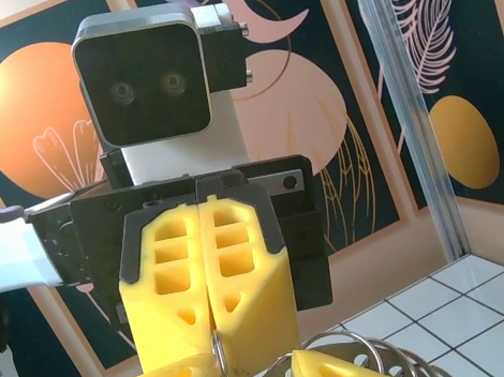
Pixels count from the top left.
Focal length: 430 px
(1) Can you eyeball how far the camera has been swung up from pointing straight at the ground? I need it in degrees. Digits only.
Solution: 79
